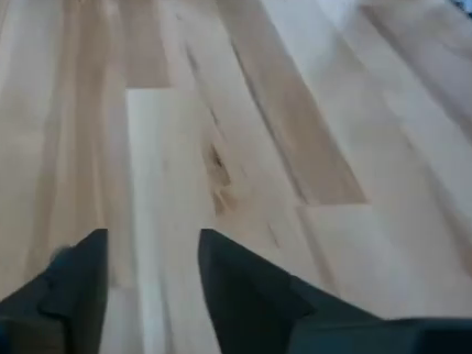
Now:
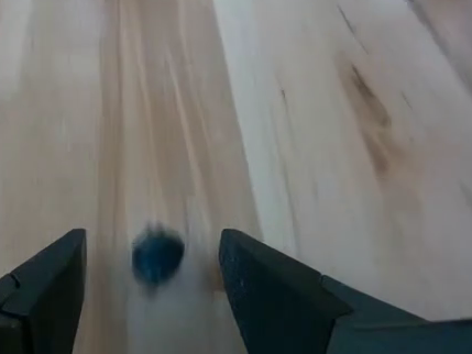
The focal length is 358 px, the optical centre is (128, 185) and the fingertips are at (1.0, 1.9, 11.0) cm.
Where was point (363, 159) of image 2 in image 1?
[209, 206]
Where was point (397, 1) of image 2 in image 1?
[249, 104]
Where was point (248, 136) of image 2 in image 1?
[137, 191]
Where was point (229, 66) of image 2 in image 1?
[131, 144]
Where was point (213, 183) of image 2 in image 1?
[110, 222]
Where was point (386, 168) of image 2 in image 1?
[223, 212]
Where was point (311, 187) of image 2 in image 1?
[173, 225]
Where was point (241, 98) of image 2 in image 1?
[136, 165]
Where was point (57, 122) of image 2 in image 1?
[11, 182]
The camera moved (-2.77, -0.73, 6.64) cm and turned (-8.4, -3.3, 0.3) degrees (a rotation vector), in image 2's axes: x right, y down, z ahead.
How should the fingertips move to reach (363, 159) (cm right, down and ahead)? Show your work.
Same point in image 1: (209, 206)
Lens distortion: small
Without the rotation = (209, 206) rotated by (8.4, 3.3, -0.3) degrees = (231, 153)
Disparity in x = 231 − 363 = -132 px
Pixels from centre = 231 − 128 = 103 px
Depth = (focal length × move right − pixels from centre × move ahead) / disparity = (358 × (-2.77) − 103 × 6.64) / (-132) = (-991.66 − 683.92) / (-132) = -1675.58 / (-132) = 12.7 cm
Right of the camera ≈ 8.5 cm
Down from the camera ≈ -0.9 cm
From the fingertips = (right, down, depth) − fingertips = (8.5, -0.9, 12.7) − (1.0, 1.9, 11.0) = (7.5, -2.8, 1.7) cm
Would the fingertips close on that exact spot? no
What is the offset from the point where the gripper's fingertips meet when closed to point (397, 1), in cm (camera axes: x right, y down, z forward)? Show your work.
Same point in image 1: (249, 104)
Lens distortion: small
Without the rotation = (249, 104) rotated by (8.4, 3.3, -0.3) degrees = (278, 43)
Disparity in x = 278 − 397 = -119 px
Pixels from centre = 278 − 128 = 150 px
Depth = (focal length × move right − pixels from centre × move ahead) / disparity = (358 × (-2.77) − 150 × 6.64) / (-119) = (-991.66 − 996) / (-119) = -1987.66 / (-119) = 16.7 cm
Right of the camera ≈ 12.8 cm
Down from the camera ≈ -8.7 cm
From the fingertips = (right, down, depth) − fingertips = (12.8, -8.7, 16.7) − (1.0, 1.9, 11.0) = (11.8, -10.6, 5.7) cm
Would the fingertips close on that exact spot? no
